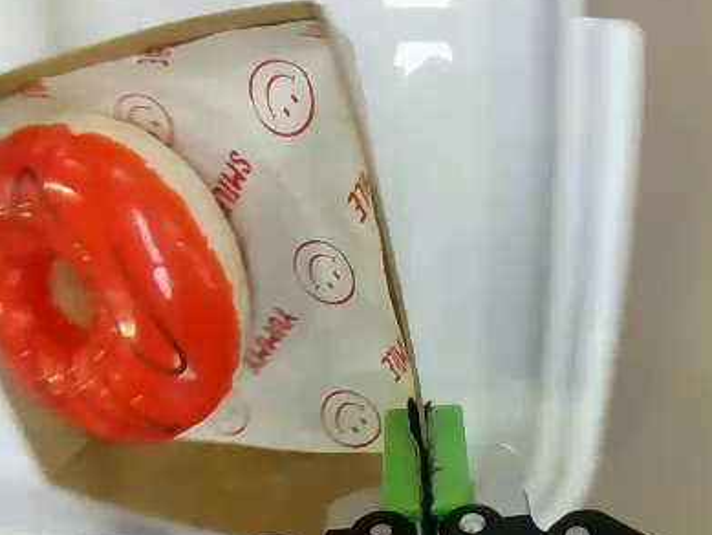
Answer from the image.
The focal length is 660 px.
Which is farther away in this picture, the surface at (625, 396) or the surface at (165, 10)? the surface at (625, 396)
Which is the closer of the two, the surface at (264, 132) or the surface at (478, 195)? the surface at (264, 132)
I'd like to know which is nearer the camera: the surface at (700, 446) or the surface at (198, 275). the surface at (198, 275)
How far does the camera sit from the carton seen at (180, 477), in cm? 20.2 centimetres
does the camera sit more than 40 centimetres from the surface at (506, 94) nope
